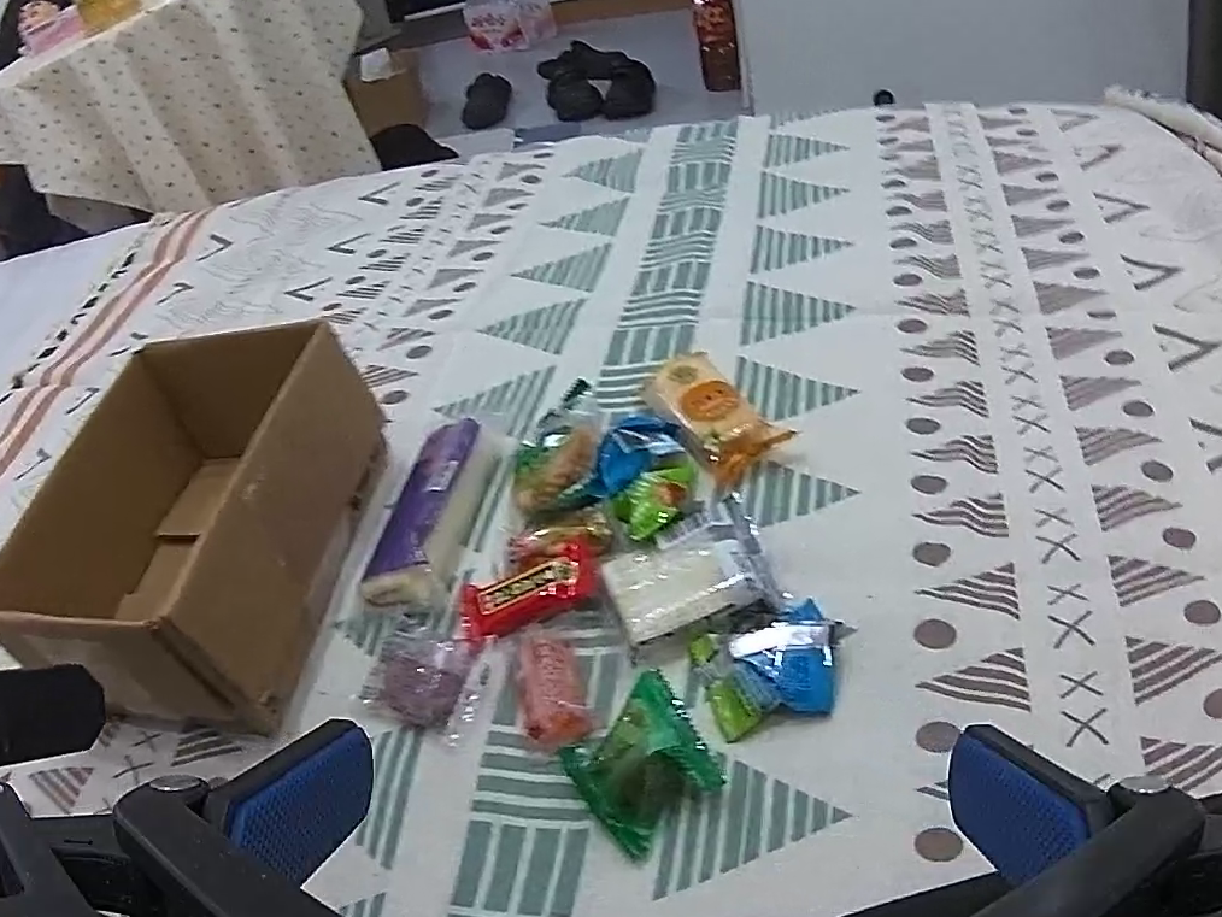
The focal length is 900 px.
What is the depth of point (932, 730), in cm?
33.4
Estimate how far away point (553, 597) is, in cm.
39.9
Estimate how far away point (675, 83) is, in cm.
206.1
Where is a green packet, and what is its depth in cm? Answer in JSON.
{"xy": [635, 775], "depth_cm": 32.0}
